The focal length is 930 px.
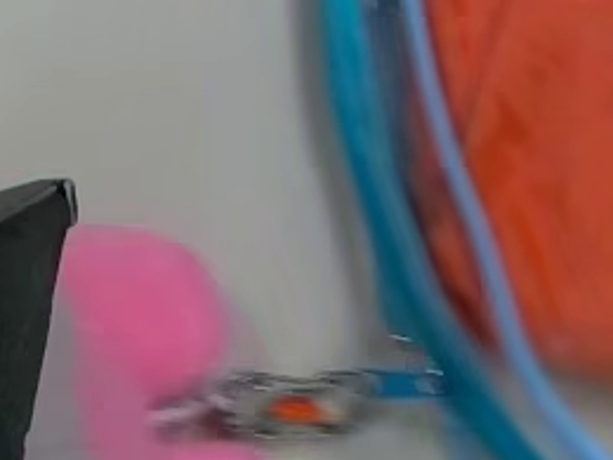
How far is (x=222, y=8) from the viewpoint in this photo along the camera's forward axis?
23.2 cm

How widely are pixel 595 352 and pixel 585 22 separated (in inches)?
3.27

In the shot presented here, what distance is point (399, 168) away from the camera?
19.1cm

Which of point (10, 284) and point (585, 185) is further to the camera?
point (585, 185)

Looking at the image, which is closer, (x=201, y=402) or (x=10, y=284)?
(x=10, y=284)

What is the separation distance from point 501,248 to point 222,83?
0.263 feet

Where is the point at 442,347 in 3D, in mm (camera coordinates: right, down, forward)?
(25, 22, 178)

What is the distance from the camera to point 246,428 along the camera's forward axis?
0.551 ft

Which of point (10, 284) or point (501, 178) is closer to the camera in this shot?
point (10, 284)

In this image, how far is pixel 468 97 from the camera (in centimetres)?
19.7

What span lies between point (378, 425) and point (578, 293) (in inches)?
1.78

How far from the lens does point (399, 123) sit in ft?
0.641

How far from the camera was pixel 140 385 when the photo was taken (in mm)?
149

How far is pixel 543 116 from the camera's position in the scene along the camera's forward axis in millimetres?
197

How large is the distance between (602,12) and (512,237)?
0.073m

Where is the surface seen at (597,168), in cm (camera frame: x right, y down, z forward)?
(6.1, -1.3, 19.3)

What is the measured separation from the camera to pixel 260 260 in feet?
0.646
